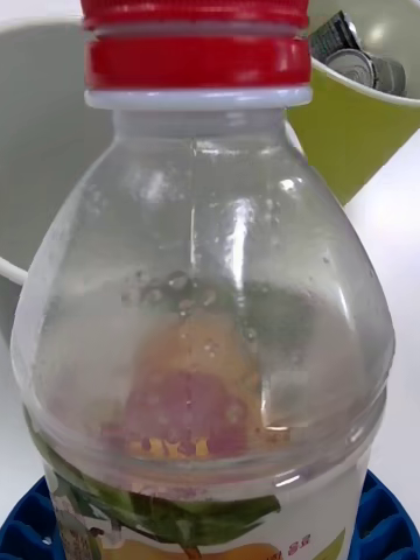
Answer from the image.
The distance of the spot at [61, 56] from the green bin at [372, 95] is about 22 centimeters.
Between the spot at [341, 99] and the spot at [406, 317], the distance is 29 centimeters.
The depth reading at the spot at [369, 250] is 59 centimeters.
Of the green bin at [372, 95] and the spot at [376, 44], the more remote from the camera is the spot at [376, 44].
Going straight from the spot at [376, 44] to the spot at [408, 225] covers 25 centimeters.
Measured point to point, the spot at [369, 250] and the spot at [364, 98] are 27 centimeters apart.
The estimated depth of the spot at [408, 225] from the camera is 64 centimeters.
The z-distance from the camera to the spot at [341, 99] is 36 centimeters.
